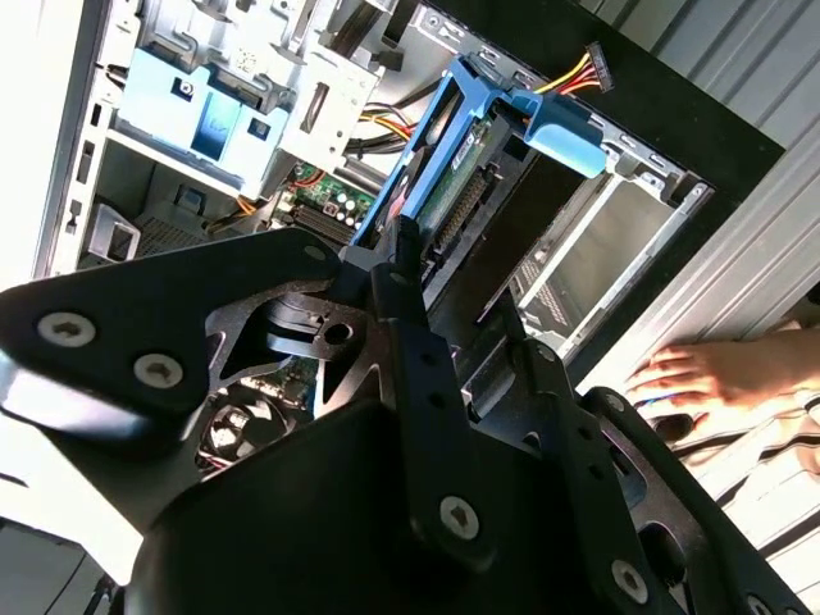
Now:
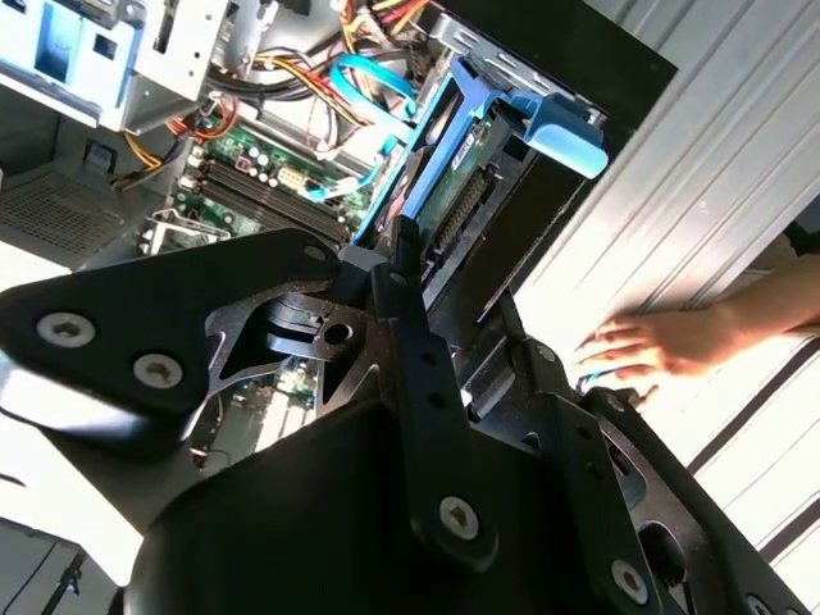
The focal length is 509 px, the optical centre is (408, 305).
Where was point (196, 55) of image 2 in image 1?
[339, 134]
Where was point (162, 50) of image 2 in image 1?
[308, 130]
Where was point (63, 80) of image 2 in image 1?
[216, 158]
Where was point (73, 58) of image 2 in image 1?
[229, 139]
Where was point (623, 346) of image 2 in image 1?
[677, 374]
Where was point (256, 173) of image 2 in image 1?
[343, 217]
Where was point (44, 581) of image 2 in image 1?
[79, 589]
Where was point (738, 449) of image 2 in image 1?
[787, 471]
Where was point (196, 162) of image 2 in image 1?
[287, 207]
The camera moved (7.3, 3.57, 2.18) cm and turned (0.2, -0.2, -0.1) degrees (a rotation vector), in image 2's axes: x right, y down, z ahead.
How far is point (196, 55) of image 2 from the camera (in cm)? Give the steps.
Same point in image 1: (339, 134)
Lens distortion: small
With the camera's turn undone = (339, 134) rotated by (-0.2, 0.2, 0.1) degrees = (341, 136)
Disparity in x = 341 - 196 = 145 px
Pixels from centre = 341 - 408 = -67 px
Depth = (focal length * move right - pixels from centre * move ahead) / disparity = (509 * 7.3 - (-67) * 2.18) / 145 = (3715.7 - (-146.06)) / 145 = 3861.76 / 145 = 26.6 cm
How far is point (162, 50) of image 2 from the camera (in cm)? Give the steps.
Same point in image 1: (308, 130)
Lens distortion: small
With the camera's turn undone = (308, 130) rotated by (-0.2, 0.2, 0.1) degrees = (310, 132)
Disparity in x = 310 - 162 = 148 px
Pixels from centre = 310 - 408 = -98 px
Depth = (focal length * move right - pixels from centre * move ahead) / disparity = (509 * 7.3 - (-98) * 2.18) / 148 = (3715.7 - (-213.64)) / 148 = 3929.34 / 148 = 26.5 cm
